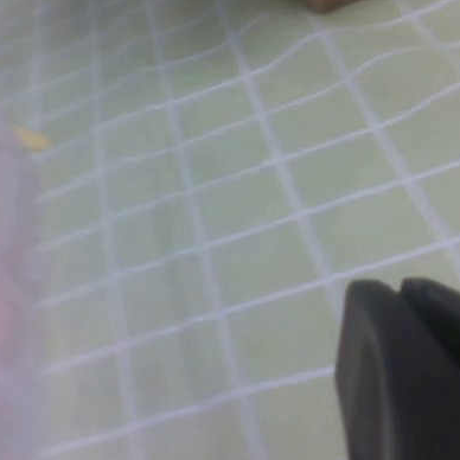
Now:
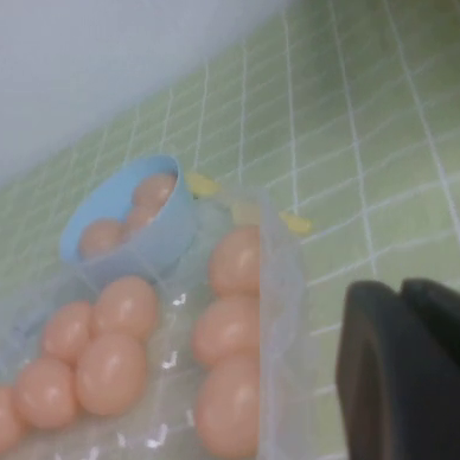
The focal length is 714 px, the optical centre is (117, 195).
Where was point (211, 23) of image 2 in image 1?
out of view
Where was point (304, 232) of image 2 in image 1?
[38, 149]
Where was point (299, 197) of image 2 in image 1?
[37, 114]
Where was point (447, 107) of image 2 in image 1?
[179, 36]
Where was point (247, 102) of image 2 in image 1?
out of view
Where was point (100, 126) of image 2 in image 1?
out of view
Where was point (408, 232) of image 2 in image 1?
[134, 151]
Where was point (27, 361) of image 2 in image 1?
out of view
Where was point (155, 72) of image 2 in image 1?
out of view
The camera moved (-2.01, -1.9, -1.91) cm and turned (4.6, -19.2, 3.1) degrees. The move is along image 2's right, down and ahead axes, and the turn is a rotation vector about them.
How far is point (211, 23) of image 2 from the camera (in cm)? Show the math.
Match in image 1: out of view, so can't triangulate
Depth by eye ≈ 79.9 cm
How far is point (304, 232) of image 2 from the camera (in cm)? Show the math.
Match in image 1: (38, 149)
Lens distortion: small
With the camera's turn undone = (38, 149) rotated by (-4.6, 19.2, -3.1) degrees = (279, 204)
Parallax in y = 204 − 232 = -28 px
Pixels from centre = 204 − 195 = 9 px
Depth = (focal length × move down − pixels from centre × move ahead) ÷ parallax = (714 × (-1.9) − 9 × (-1.91)) ÷ (-28) = (-1356.6 − (-17.19)) ÷ (-28) = -1339.41 ÷ (-28) = 47.8 cm
